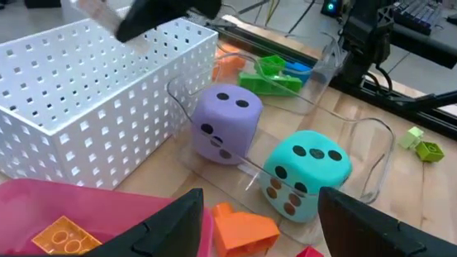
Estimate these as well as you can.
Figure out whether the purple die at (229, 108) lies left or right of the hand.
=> left
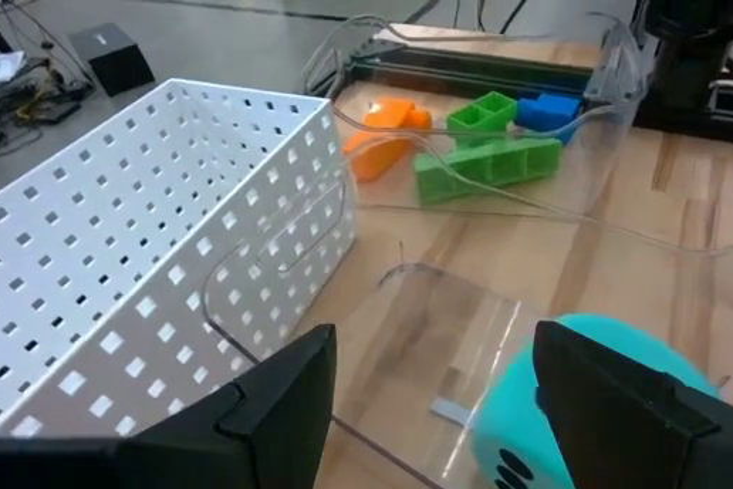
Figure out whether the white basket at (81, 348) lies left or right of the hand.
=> left
